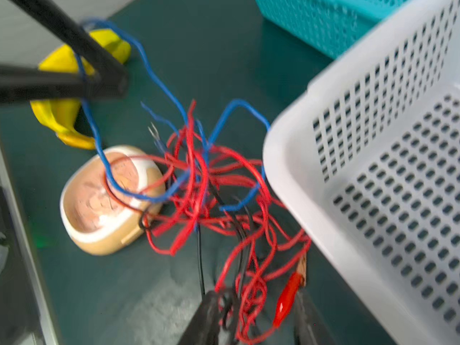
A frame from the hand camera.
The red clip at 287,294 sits 13 cm from the gripper's fingertips.
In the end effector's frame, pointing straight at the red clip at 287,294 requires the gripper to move down.
